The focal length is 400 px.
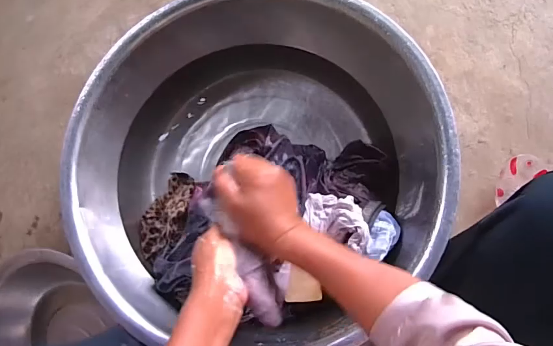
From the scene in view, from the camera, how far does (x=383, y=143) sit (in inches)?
28.72

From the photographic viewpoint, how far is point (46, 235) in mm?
802

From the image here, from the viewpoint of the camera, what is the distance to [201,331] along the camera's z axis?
1.208 feet

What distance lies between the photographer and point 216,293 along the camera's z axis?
1.303ft

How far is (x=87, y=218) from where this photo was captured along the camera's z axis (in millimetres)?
639

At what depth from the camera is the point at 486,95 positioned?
2.532 ft

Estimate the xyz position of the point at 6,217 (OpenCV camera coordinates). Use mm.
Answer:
(-654, 109, 813)

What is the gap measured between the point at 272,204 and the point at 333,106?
0.393 metres

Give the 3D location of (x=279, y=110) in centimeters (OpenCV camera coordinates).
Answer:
(0.6, -12.3, 79.2)

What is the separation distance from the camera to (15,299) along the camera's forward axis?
2.282ft

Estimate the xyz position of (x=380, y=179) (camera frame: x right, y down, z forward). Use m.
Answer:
(0.194, 0.011, 0.729)

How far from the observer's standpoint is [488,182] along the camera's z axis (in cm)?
74.4

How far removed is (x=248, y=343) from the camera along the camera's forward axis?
58.4cm
